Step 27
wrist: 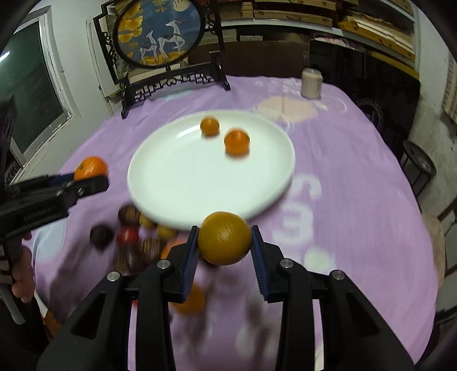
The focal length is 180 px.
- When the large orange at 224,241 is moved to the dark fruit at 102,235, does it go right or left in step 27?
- left
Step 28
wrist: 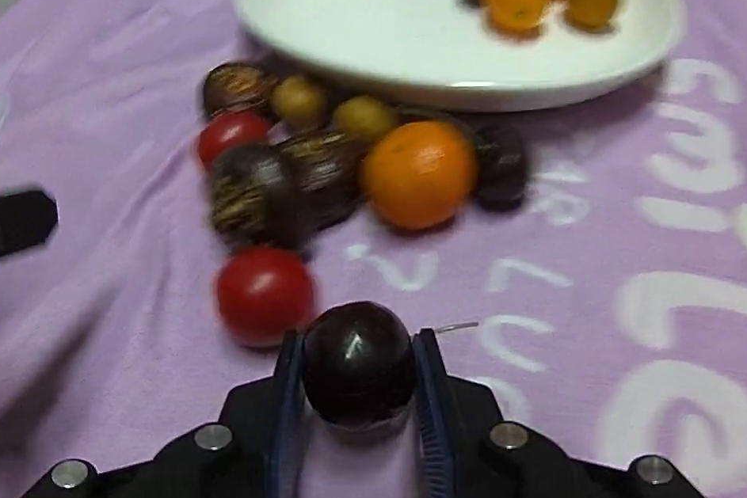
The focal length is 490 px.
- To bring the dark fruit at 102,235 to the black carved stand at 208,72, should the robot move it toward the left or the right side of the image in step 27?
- right
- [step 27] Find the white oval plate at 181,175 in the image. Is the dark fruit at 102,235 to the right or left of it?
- left
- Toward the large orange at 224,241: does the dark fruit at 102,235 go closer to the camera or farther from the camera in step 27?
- closer
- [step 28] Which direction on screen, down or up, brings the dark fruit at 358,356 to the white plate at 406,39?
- up
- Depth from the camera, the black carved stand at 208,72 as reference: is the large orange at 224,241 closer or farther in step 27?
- closer
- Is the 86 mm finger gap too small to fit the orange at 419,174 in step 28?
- no
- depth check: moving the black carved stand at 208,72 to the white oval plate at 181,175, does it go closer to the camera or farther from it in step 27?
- closer
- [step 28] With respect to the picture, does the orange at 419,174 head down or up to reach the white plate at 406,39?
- up
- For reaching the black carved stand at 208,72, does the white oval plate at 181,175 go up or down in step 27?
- up
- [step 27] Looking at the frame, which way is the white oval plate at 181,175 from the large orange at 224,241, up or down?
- up
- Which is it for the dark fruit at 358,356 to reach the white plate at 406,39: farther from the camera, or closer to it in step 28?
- farther
